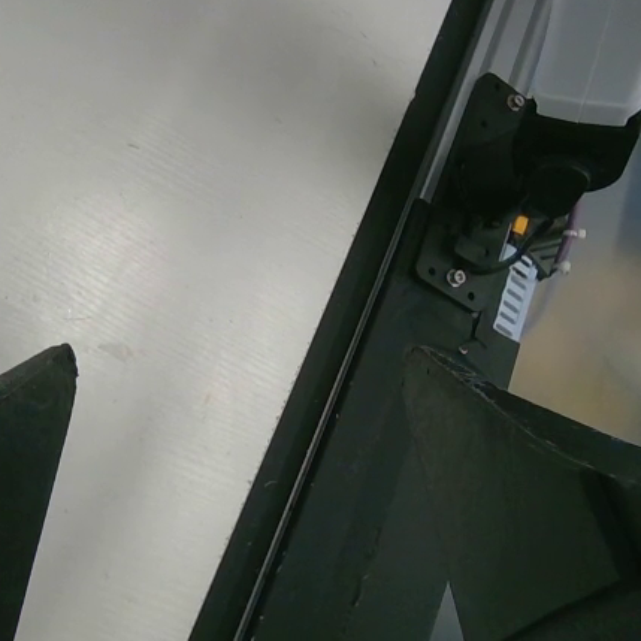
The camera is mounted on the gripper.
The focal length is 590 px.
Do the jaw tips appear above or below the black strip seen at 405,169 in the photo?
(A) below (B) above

A

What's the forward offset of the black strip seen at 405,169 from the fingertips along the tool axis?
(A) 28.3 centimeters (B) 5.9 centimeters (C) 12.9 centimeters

A

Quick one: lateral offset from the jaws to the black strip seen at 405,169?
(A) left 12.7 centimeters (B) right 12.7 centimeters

B

